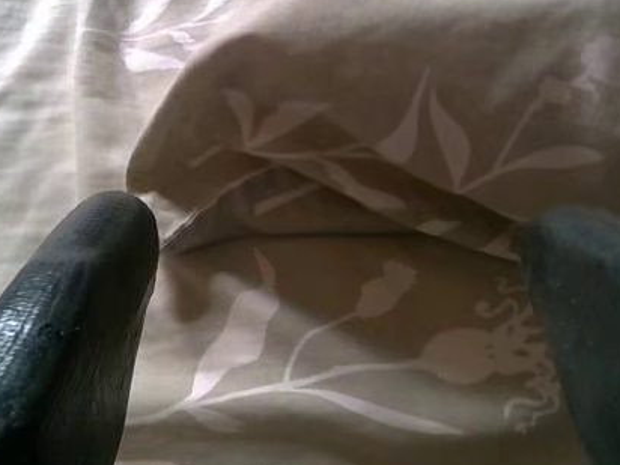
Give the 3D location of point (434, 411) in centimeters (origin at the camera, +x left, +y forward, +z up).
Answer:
(-4.9, 24.5, -7.1)

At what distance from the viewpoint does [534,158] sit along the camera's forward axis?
0.204 metres

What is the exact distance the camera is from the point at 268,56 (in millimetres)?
213

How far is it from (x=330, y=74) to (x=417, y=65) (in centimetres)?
3.0

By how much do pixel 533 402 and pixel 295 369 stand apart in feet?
0.312

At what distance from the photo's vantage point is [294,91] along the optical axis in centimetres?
21.9

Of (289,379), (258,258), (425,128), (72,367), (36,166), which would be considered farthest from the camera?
(36,166)

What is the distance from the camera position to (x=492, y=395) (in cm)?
24.6

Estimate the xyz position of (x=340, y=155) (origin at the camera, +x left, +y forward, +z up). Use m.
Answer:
(-0.012, 0.235, 0.030)

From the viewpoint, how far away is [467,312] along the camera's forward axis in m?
0.256

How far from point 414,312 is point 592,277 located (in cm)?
17.9

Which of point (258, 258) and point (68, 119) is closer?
point (258, 258)

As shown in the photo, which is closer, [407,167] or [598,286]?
[598,286]

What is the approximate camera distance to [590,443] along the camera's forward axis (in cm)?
8.4

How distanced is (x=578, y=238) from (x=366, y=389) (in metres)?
0.172

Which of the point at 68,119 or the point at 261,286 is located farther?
the point at 68,119

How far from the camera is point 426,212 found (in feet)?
0.804

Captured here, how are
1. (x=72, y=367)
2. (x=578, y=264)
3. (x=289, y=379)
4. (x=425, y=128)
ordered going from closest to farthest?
(x=72, y=367) < (x=578, y=264) < (x=425, y=128) < (x=289, y=379)

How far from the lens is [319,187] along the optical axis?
26.1cm

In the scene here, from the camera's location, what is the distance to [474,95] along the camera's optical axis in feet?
0.656

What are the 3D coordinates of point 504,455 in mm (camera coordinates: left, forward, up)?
(-77, 246, -88)

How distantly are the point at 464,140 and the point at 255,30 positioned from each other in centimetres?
8.2

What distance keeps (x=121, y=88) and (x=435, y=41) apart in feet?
0.641
